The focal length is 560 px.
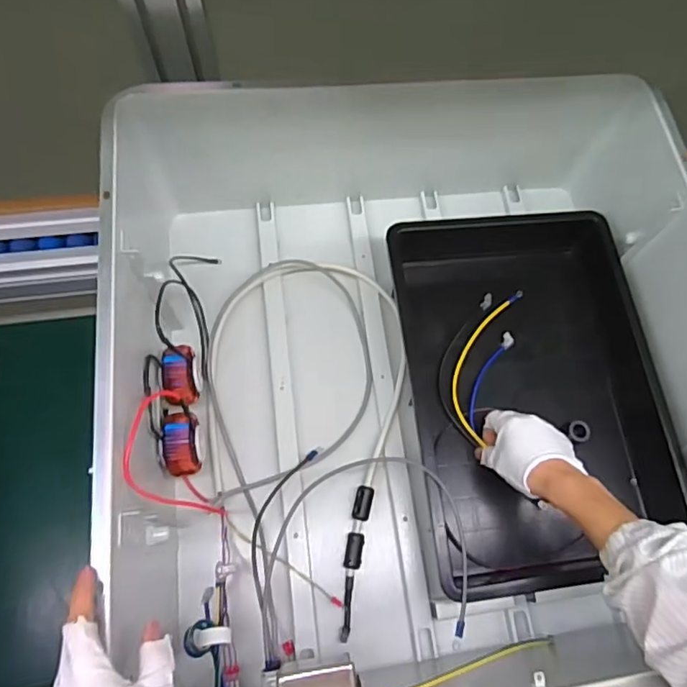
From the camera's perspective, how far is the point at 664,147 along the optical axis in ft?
2.013

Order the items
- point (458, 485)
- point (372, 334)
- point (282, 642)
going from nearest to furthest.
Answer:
point (282, 642) → point (458, 485) → point (372, 334)

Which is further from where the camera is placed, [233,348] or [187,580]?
[233,348]

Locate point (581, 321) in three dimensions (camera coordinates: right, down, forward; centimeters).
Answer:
(32.0, -2.8, 73.3)

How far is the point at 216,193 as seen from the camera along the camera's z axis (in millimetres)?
777

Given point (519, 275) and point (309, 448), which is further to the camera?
point (519, 275)

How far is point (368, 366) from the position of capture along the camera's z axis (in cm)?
72.2

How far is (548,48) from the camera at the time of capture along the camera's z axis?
2.203 m

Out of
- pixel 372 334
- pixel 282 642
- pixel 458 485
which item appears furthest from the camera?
pixel 372 334

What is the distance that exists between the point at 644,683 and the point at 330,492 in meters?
0.356

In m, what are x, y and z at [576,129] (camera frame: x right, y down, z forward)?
(0.314, -0.285, 0.733)

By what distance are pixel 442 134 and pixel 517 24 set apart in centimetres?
182.3

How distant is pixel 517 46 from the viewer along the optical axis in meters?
2.276

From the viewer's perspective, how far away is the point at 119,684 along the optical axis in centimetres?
38.9

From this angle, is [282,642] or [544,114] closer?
[282,642]

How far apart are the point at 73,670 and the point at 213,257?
500mm

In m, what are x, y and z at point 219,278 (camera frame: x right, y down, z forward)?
(-0.161, -0.087, 0.760)

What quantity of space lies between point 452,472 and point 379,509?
0.318 ft

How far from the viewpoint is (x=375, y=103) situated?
748 millimetres

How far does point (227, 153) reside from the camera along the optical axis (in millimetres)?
748

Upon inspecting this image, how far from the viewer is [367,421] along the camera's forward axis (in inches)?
27.45

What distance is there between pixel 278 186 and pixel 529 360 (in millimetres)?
416

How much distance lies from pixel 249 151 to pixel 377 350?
315 mm
